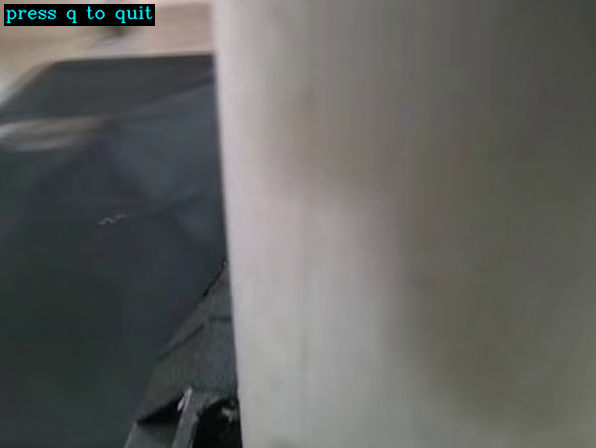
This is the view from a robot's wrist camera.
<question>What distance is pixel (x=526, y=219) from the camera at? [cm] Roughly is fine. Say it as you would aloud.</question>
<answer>four centimetres</answer>
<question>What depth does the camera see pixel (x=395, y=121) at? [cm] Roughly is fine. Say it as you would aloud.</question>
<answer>four centimetres</answer>
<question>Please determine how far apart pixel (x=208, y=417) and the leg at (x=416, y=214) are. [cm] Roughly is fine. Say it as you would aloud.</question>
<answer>four centimetres</answer>
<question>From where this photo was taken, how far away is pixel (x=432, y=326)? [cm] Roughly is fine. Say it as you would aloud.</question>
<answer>five centimetres</answer>
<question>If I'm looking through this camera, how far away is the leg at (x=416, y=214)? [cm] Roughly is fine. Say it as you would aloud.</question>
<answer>five centimetres</answer>
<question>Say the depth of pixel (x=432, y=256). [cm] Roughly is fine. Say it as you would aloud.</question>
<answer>five centimetres</answer>
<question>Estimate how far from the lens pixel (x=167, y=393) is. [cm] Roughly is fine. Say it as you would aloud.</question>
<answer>seven centimetres</answer>
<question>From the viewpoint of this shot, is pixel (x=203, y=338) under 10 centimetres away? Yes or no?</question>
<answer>yes</answer>
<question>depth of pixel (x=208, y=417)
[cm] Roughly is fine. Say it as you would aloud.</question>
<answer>seven centimetres</answer>
